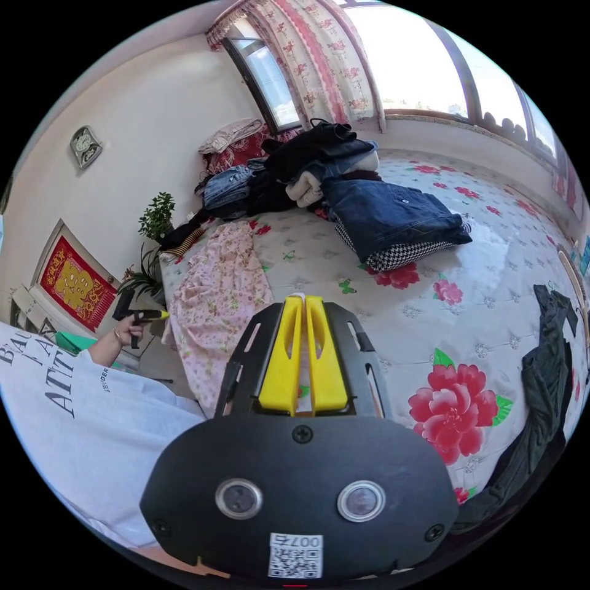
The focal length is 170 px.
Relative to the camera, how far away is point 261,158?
0.743m

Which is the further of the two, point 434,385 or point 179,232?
point 179,232

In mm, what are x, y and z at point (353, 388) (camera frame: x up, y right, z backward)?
(-35, 23, -62)

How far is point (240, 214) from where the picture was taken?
41.25 inches

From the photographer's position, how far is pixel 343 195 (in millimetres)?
429

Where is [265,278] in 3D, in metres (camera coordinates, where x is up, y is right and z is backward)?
(0.073, -0.103, -0.575)

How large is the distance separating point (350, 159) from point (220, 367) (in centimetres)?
77.0

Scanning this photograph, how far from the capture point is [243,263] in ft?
2.199

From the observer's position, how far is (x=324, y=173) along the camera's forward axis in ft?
1.566

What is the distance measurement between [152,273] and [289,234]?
1.732 m

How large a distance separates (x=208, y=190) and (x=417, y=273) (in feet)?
4.164

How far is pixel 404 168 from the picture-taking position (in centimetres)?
86.8

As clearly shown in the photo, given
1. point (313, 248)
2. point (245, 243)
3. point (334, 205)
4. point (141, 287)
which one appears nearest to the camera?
point (334, 205)

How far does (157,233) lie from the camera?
1130 mm

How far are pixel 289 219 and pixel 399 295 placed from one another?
65.2 centimetres

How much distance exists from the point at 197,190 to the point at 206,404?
6.536ft

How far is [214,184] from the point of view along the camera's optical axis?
3.097 feet

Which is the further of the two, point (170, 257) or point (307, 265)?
point (170, 257)

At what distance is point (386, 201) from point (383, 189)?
8.1 cm

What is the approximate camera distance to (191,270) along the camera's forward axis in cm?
82.8

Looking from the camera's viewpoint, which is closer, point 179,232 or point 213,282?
point 213,282

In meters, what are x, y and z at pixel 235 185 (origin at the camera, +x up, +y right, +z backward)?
(0.712, -0.374, -0.892)

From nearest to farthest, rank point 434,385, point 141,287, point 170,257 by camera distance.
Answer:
point 434,385
point 170,257
point 141,287
